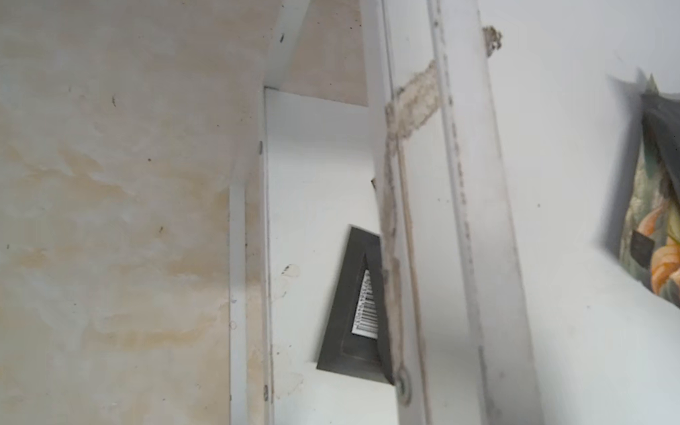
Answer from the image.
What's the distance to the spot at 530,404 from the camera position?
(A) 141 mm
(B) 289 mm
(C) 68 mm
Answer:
(C)
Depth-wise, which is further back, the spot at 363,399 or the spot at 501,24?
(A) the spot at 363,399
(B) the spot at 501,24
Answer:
(A)
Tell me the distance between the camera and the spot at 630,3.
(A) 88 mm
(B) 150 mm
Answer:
(B)
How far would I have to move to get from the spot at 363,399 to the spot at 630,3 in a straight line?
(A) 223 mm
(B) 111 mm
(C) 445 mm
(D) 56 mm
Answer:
(A)
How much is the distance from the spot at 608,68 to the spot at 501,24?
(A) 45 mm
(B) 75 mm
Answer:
(A)
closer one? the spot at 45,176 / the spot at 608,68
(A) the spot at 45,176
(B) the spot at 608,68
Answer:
(B)
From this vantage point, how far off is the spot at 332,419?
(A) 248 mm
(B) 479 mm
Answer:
(A)
